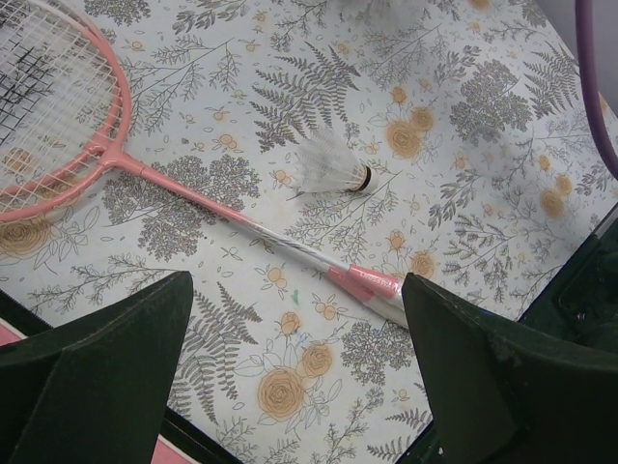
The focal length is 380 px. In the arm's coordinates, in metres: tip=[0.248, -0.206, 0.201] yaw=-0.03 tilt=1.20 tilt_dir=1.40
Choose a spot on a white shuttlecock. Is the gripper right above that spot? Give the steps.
White shuttlecock: at (329, 166)
Spot straight below the gripper: (224, 318)
Error right in the image ≈ 0.081 m
Error up in the image ≈ 0.137 m
Image right, in the arm's axes = (cos(yaw), sin(yaw)) = (cos(-0.03), sin(-0.03)) = (1.000, -0.030)
Image up, in the arm's axes = (-sin(yaw), cos(yaw)) = (0.030, 1.000)
Move = error right × image right + error up × image up = 0.081 × (1.000, -0.030) + 0.137 × (0.030, 1.000) = (0.085, 0.135) m
Goal = tip + move = (0.248, -0.206) + (0.085, 0.135) = (0.333, -0.071) m
Distance to move = √(0.085² + 0.135²) = 0.160 m
Lined up (within 0.02 m)? 0.160 ≥ 0.02, so no
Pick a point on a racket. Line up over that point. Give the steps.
Racket: at (65, 91)
Spot straight below the gripper: (224, 318)
Error right in the image ≈ -0.146 m
Error up in the image ≈ 0.178 m
Image right, in the arm's axes = (cos(yaw), sin(yaw)) = (cos(-0.03), sin(-0.03)) = (1.000, -0.030)
Image up, in the arm's axes = (-sin(yaw), cos(yaw)) = (0.030, 1.000)
Move = error right × image right + error up × image up = -0.146 × (1.000, -0.030) + 0.178 × (0.030, 1.000) = (-0.141, 0.182) m
Goal = tip + move = (0.248, -0.206) + (-0.141, 0.182) = (0.107, -0.024) m
Distance to move = √((-0.141)² + 0.182²) = 0.230 m
Lined up to begin with (within 0.02 m)? 0.230 ≥ 0.02, so no
